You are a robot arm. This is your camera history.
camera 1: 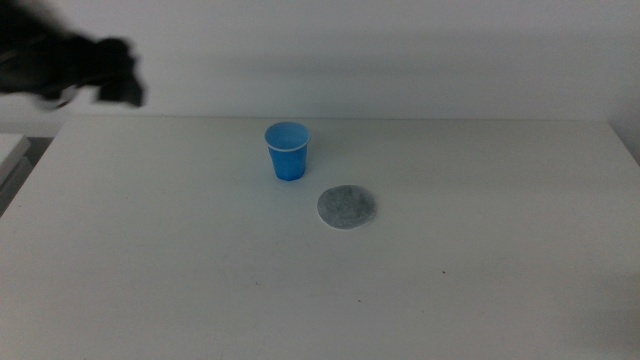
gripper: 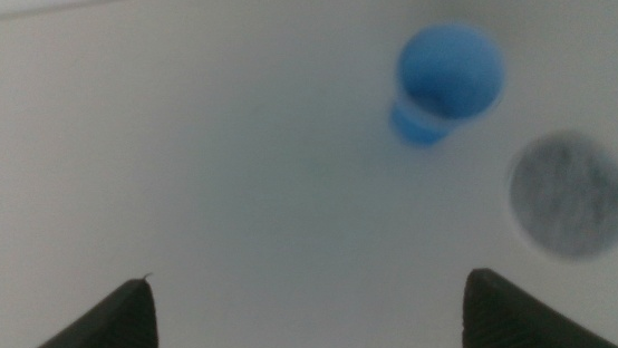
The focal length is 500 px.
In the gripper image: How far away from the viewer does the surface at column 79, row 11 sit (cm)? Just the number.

42.6

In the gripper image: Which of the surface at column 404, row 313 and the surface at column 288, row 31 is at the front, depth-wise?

surface at column 404, row 313

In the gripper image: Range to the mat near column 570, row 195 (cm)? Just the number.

37.2

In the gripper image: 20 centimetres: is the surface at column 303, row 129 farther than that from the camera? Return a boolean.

true

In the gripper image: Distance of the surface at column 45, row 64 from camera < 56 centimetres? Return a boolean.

true

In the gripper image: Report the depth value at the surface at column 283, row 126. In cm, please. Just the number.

39.5

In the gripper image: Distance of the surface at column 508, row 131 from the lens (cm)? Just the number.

38.8

